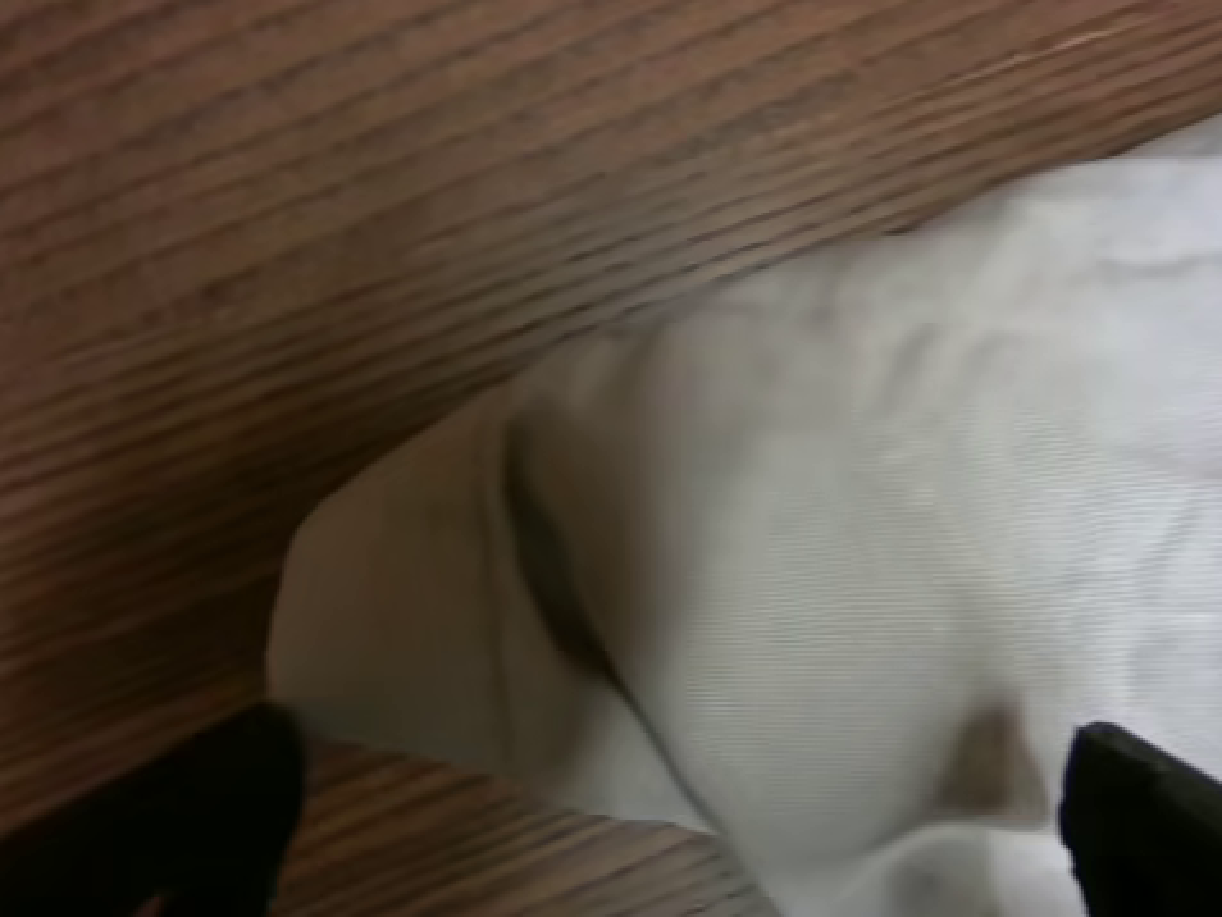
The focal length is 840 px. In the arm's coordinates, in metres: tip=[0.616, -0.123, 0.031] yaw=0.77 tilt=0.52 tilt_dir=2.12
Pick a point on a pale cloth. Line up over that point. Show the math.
Pale cloth: at (1049, 470)
Where the gripper would land: (661, 704)
Error right in the picture ≈ 0.060 m
Error up in the picture ≈ 0.034 m
Picture right, in the arm's axes = (cos(yaw), sin(yaw)) = (cos(0.77), sin(0.77)) = (0.718, 0.696)
Picture up, in the arm's axes = (-sin(yaw), cos(yaw)) = (-0.696, 0.718)
Move = error right × picture right + error up × picture up = 0.060 × (0.718, 0.696) + 0.034 × (-0.696, 0.718) = (0.019, 0.066) m
New position = tip + move = (0.616, -0.123) + (0.019, 0.066) = (0.635, -0.057) m
Distance to move = √(0.019² + 0.066²) = 0.069 m
Lined up before moving (within 0.02 m)? 0.069 ≥ 0.02, so no
